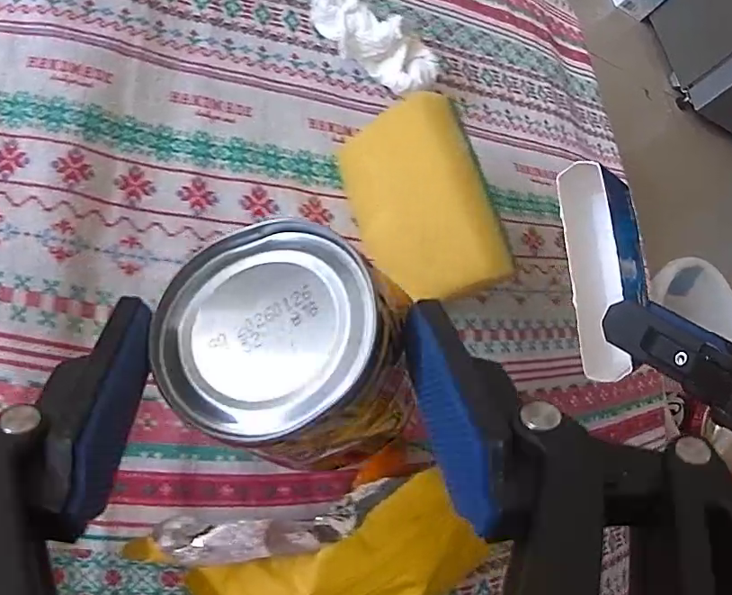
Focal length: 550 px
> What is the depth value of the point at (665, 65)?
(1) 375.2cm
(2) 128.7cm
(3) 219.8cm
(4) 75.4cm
2
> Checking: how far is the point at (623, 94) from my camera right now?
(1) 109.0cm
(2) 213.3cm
1
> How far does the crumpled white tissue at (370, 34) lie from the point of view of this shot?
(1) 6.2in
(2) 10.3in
2
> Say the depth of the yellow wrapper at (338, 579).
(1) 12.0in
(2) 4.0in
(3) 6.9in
3
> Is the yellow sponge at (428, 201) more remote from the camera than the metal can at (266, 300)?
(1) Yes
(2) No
1
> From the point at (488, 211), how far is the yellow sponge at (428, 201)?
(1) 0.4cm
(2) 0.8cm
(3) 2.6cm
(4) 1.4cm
3
